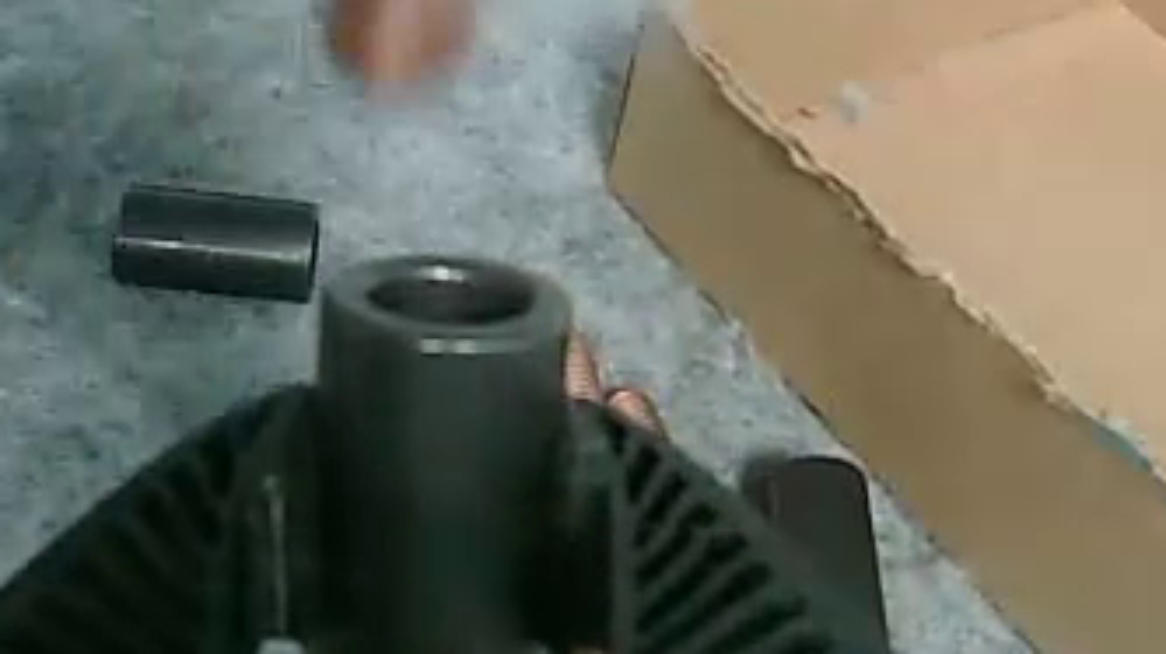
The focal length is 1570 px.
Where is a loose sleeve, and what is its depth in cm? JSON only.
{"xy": [215, 243], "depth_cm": 28.7}
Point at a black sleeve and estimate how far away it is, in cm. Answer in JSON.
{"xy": [435, 382], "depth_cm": 11.3}
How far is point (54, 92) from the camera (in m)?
0.317
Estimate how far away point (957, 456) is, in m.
0.259
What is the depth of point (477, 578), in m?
0.117
